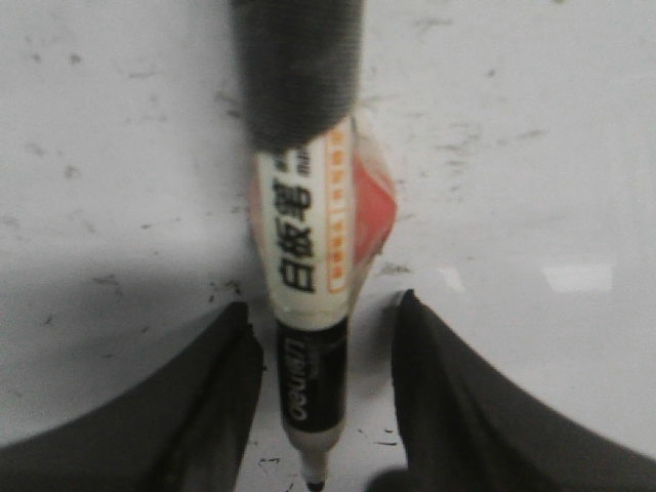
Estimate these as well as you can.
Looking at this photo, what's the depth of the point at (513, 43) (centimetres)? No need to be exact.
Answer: 9
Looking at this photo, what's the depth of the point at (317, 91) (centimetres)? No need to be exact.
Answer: 7
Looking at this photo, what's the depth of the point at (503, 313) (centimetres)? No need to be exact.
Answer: 13
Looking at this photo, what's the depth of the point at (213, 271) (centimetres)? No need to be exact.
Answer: 12
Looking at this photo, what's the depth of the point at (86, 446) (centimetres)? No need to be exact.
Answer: 6
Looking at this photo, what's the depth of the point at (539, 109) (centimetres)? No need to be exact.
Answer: 10
